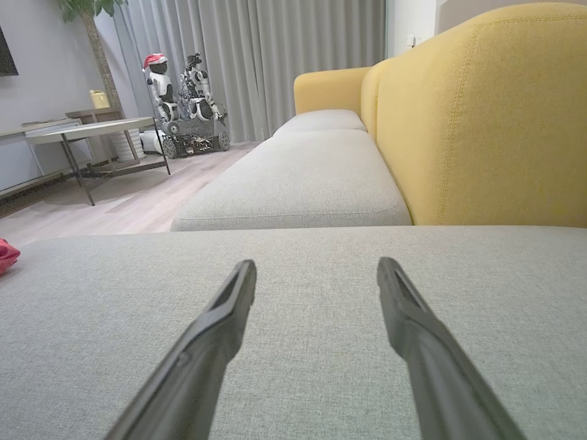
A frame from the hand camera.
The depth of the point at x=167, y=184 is 2.35 meters.
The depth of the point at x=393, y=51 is 2.78 meters.
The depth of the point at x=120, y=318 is 0.31 meters.
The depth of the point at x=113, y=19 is 3.56 meters.
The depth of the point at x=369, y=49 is 3.34 meters.
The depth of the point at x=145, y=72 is 3.50 meters.
